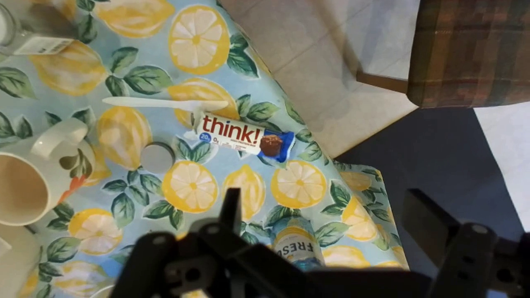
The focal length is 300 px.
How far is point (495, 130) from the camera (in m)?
1.22
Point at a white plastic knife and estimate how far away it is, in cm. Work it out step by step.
Position in the image: (166, 102)
Edges: (102, 101), (224, 107)
Size in the image = sqrt((224 - 102)^2 + (107 - 101)^2) = 122 px
Real size: about 15.1 cm
Depth = focal length * real size / size in the image = 300 * 15.1 / 122 = 37.1 cm
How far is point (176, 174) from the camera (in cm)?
41.6
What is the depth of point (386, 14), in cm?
106.4
